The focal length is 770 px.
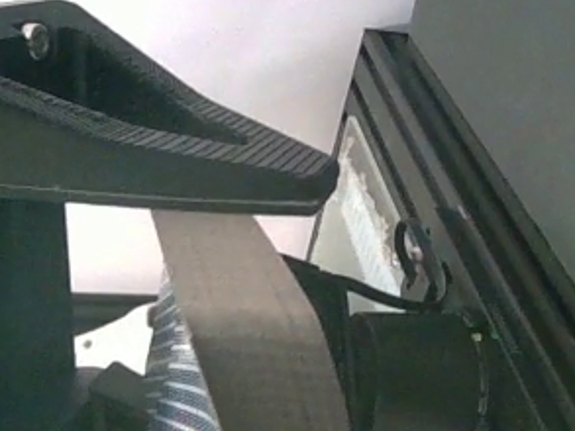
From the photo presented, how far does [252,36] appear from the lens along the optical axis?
58.8 centimetres

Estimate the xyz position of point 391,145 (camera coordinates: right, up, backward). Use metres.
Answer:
(0.070, 0.047, -0.525)

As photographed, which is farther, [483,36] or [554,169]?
[483,36]

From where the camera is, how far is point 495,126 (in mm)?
393

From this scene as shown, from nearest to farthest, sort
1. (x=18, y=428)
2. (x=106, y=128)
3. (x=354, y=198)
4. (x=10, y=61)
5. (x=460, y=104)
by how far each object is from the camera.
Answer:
(x=106, y=128) < (x=10, y=61) < (x=18, y=428) < (x=460, y=104) < (x=354, y=198)

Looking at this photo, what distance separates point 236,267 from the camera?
4.01 inches

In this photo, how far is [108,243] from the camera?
692 mm

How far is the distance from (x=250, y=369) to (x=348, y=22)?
53.2 cm

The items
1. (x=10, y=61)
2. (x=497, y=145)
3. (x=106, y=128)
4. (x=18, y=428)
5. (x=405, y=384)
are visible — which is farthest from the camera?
(x=497, y=145)

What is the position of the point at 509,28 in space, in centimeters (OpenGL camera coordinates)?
(10.9, 9.2, -38.5)

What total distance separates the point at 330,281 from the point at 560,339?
0.100 metres

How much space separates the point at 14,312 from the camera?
16.2cm

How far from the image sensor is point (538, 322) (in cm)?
33.2

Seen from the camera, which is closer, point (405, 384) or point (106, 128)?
point (106, 128)

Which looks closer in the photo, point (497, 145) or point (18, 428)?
point (18, 428)

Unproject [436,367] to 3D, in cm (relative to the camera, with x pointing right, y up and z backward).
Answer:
(6.6, -6.8, -34.1)

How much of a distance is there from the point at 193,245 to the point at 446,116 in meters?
0.371

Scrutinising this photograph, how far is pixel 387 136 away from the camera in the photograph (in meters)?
0.535

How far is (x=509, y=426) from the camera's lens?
335 mm

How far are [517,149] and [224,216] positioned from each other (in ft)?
0.920

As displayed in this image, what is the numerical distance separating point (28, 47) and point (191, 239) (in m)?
0.059

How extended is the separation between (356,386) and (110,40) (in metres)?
0.217

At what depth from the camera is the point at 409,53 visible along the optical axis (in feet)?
1.748
